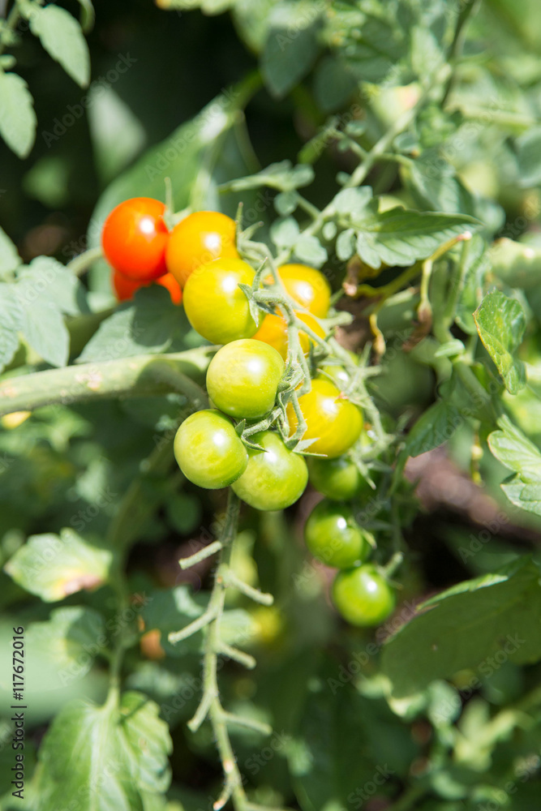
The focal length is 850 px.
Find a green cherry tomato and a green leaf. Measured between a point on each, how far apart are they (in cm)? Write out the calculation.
Green cherry tomato: pixel (220, 301), depth ≈ 24.0 cm
Green leaf: pixel (405, 235), depth ≈ 27.6 cm
Offset in the image plane ≈ 6.4 cm
Depth offset = 27.6 - 24.0 = 3.6 cm
Straight-line distance = √(offset in the image plane² + depth offset²) = √(6.4² + 3.6²) = 7.3 cm
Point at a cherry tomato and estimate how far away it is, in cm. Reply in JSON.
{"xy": [136, 238], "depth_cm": 28.3}
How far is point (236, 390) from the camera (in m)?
0.225
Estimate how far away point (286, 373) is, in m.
0.231
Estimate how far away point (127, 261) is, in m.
0.287
